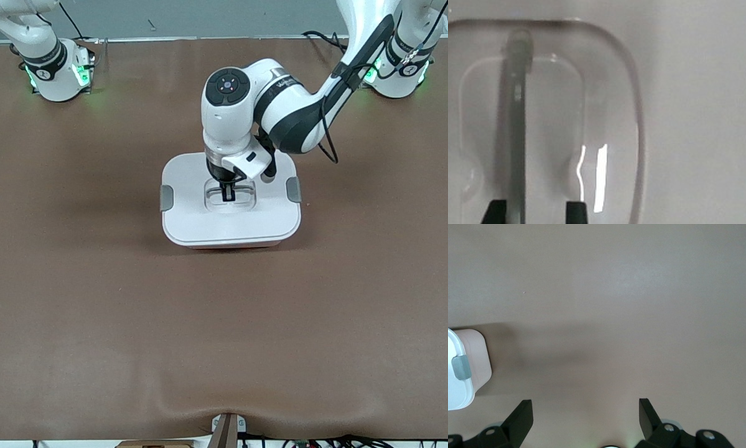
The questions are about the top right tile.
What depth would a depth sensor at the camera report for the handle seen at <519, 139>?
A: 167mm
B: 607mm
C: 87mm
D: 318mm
A: 167mm
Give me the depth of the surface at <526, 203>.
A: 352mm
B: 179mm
B: 179mm
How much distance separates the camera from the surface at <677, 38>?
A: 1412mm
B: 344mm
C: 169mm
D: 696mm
C: 169mm
